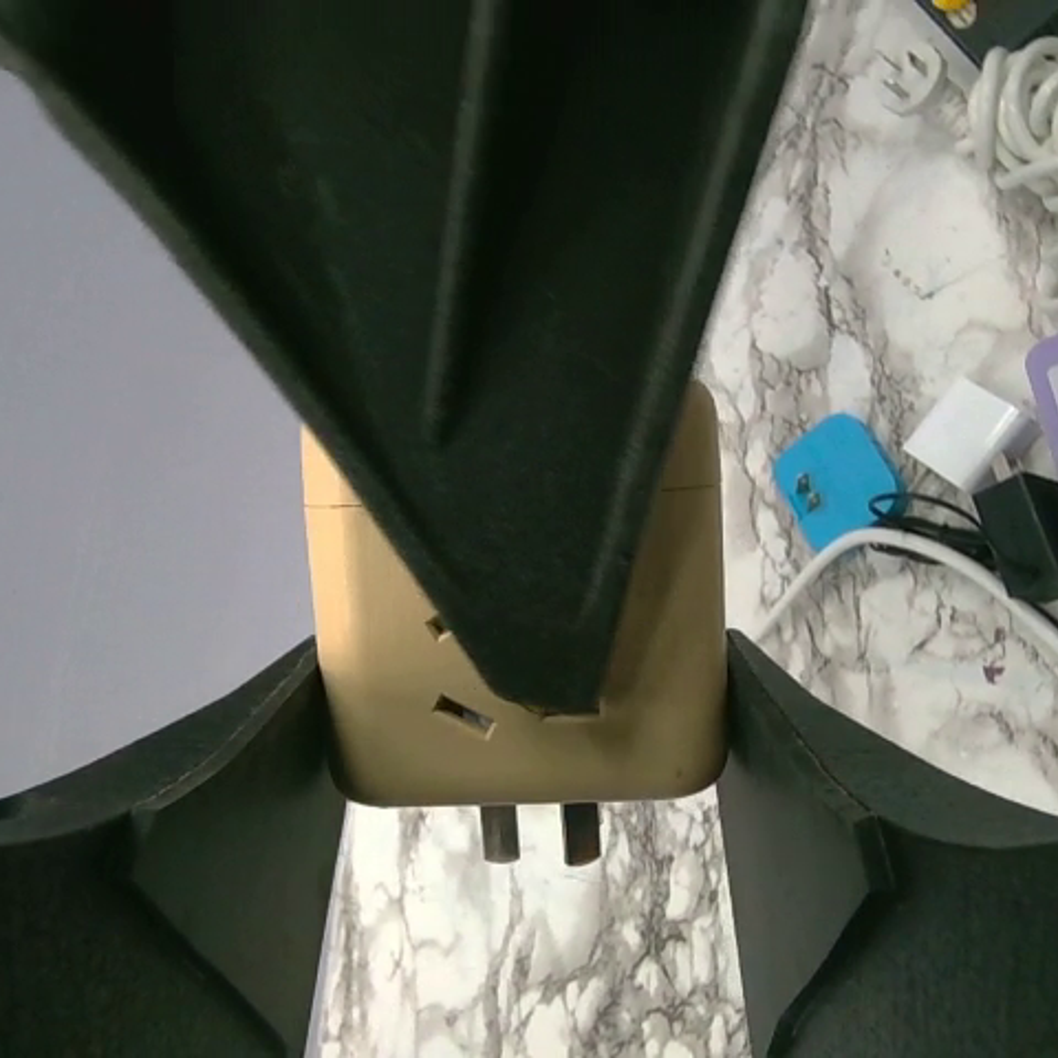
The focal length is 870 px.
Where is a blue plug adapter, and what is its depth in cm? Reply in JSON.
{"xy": [836, 468], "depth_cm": 44.2}
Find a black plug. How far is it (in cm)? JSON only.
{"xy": [1028, 523], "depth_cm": 35.4}
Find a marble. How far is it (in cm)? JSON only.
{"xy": [880, 276], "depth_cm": 46.6}
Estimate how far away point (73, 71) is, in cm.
6.6
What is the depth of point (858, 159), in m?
0.490
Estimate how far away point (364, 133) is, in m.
0.075
